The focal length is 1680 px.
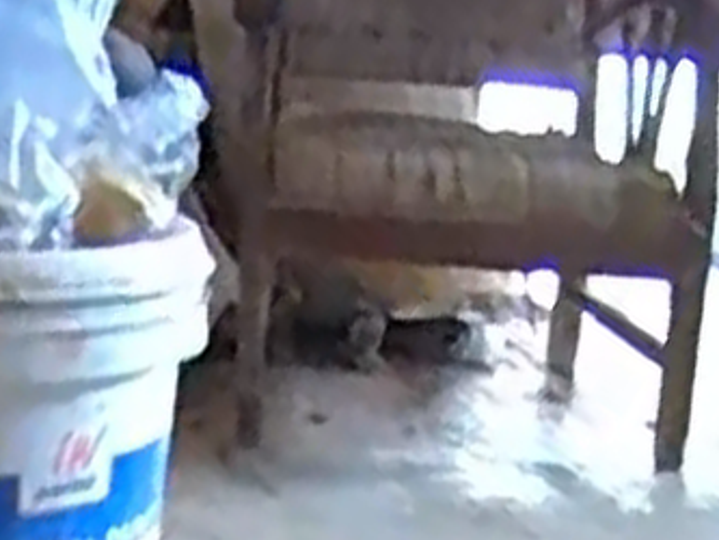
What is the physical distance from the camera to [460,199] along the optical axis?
180.6 cm

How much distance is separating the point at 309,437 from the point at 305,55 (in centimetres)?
47.0

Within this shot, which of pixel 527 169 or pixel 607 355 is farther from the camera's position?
pixel 607 355

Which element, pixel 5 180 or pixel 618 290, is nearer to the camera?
pixel 5 180

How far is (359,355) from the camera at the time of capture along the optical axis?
7.352 feet

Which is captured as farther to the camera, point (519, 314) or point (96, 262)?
point (519, 314)

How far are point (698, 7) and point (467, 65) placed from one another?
311 millimetres

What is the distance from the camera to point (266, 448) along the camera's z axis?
1864 millimetres

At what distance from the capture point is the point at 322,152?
1.98 meters

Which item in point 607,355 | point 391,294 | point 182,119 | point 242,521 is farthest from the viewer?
point 391,294

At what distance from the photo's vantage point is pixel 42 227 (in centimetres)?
88.4

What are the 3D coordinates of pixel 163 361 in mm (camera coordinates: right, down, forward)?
(-101, 47, 889)

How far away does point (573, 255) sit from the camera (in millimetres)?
1830

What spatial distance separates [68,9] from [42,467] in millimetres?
244

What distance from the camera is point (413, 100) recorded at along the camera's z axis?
2.32 m

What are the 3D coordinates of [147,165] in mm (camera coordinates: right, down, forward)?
(-120, -60, 978)

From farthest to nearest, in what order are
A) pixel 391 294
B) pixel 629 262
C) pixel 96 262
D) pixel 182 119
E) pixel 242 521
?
pixel 391 294
pixel 629 262
pixel 242 521
pixel 182 119
pixel 96 262

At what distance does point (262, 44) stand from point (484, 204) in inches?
16.25

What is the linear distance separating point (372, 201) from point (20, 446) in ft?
3.54

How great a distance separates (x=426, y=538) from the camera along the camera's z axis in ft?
5.11

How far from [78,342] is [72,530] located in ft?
0.34

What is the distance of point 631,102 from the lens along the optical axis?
232.8 cm

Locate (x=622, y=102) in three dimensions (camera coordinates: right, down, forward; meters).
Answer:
(0.364, -0.232, 2.307)
